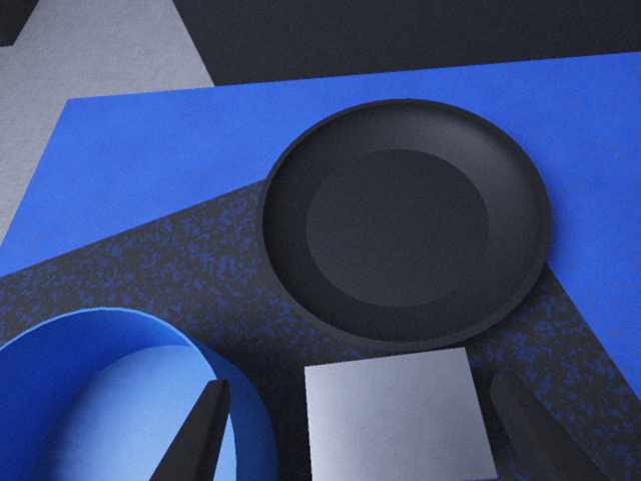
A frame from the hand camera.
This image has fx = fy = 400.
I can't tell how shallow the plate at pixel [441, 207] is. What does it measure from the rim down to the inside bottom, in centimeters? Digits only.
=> 1.8
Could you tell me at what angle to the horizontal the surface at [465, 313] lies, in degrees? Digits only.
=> 34
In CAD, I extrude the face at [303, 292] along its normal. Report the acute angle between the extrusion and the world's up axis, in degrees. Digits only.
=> 37
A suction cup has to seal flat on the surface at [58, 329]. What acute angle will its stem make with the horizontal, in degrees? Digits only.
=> 1
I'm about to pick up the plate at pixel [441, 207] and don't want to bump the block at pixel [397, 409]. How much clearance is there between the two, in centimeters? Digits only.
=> 0.6
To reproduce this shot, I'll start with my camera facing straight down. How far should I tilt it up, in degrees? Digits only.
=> 28
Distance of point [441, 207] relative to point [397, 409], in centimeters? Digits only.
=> 12.6
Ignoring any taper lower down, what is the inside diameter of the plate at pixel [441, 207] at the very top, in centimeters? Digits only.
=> 15.3
